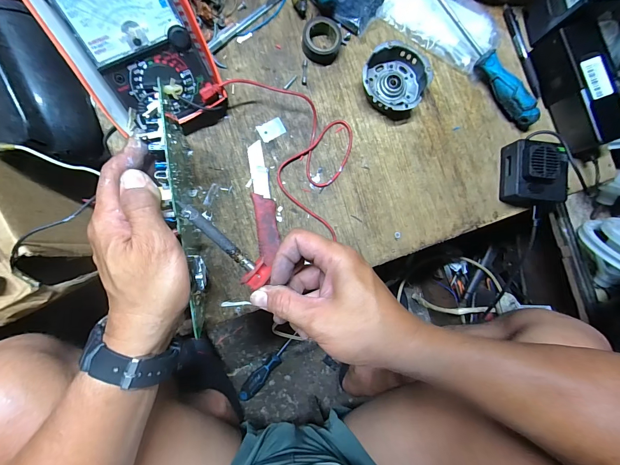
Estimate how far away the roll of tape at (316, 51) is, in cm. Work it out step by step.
Opposite edges: (322, 16), (322, 65)
Physical size ≈ 6.3 cm
Apparent size = 65 - 16 = 49 px
Focal length ≈ 310 px
Distance = focal length · physical size / apparent size = 310 · 6.3 / 49 = 39.9 cm
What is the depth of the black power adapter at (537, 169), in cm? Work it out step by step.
Opposite edges: (500, 173), (568, 173)
Physical size ≈ 9.0 cm
Apparent size = 568 - 500 = 68 px
Distance = focal length · physical size / apparent size = 310 · 9.0 / 68 = 41.0 cm
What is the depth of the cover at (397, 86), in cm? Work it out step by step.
Opposite edges: (415, 49), (376, 110)
Physical size ≈ 9.3 cm
Apparent size = √((415 - 376)² + (110 - 49)²) = 72 px
Distance = focal length · physical size / apparent size = 310 · 9.3 / 72 = 40.0 cm
